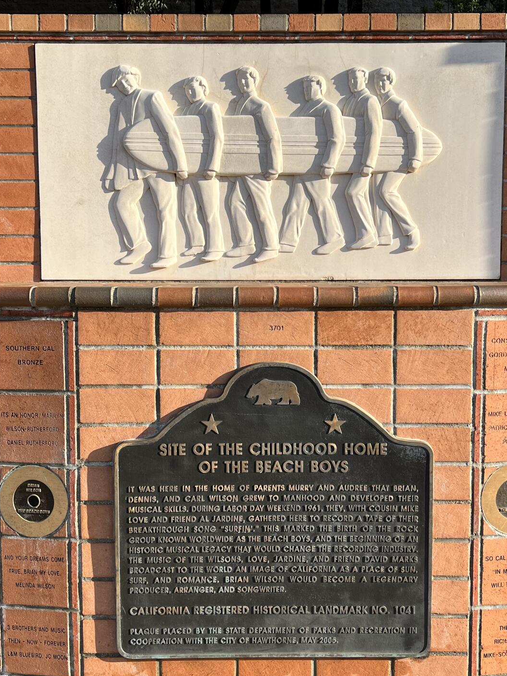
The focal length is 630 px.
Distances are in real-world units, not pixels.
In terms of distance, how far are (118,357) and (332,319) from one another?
3.93 feet

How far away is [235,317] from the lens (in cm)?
348

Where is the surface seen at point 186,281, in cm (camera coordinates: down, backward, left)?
(-33, -371, 39)

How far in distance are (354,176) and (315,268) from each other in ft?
1.86

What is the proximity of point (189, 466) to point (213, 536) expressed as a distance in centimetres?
42

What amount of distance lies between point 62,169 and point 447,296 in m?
2.28

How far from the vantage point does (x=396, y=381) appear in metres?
3.52

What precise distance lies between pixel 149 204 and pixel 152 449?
140 cm

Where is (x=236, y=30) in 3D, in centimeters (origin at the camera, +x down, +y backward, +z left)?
(-173, -358, 10)

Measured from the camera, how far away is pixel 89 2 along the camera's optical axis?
11.5 metres

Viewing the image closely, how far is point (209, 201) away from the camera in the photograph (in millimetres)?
3650

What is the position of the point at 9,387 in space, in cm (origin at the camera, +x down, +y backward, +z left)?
(28, -356, 137)

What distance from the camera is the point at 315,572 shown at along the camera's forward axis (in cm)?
352

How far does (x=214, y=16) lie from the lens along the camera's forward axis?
351cm

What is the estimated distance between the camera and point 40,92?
363 cm

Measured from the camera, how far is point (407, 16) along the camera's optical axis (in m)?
3.57

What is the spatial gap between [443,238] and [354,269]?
55 centimetres

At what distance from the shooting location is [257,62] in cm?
361
